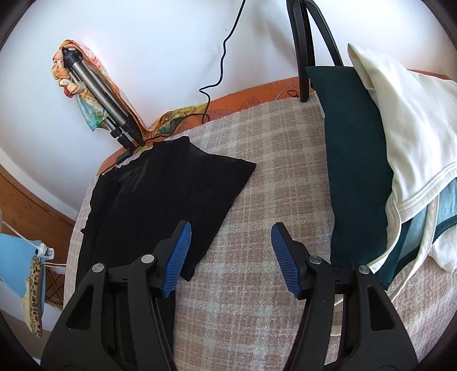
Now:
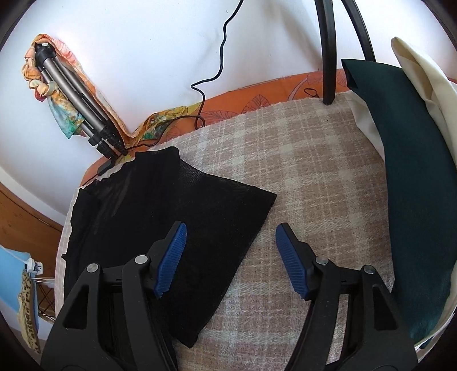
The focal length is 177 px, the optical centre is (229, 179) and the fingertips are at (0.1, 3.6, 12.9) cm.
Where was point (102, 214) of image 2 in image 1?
[122, 193]
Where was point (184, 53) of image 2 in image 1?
[193, 64]
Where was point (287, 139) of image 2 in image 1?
[268, 128]
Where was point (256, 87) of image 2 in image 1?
[250, 90]
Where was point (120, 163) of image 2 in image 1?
[139, 152]
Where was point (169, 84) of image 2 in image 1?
[181, 88]
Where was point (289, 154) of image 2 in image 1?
[268, 138]
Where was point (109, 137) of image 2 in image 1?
[130, 130]
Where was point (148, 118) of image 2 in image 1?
[163, 115]
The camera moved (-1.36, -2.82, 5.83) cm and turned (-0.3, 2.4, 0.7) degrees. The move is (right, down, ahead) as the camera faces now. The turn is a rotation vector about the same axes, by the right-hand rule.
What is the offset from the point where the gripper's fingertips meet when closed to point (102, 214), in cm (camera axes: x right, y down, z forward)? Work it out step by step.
Match in image 1: (122, 193)
Lens distortion: too large to triangulate
Depth by eye ≈ 21.7 cm
Right of the camera ≈ -19.5 cm
Down from the camera ≈ 5.3 cm
Offset = (right, down, depth) - fingertips = (-19.5, 5.3, 21.7) - (0.1, 3.6, 12.9) = (-19.6, 1.7, 8.8) cm
Between the fingers? no
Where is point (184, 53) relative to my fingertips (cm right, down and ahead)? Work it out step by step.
Match in image 1: (193, 64)
Lens distortion: too large to triangulate
Depth by eye ≈ 19.5 cm
Right of the camera ≈ -6.2 cm
Down from the camera ≈ -17.7 cm
Offset = (right, down, depth) - fingertips = (-6.2, -17.7, 19.5) - (0.1, 3.6, 12.9) = (-6.3, -21.3, 6.6) cm
Between the fingers? no
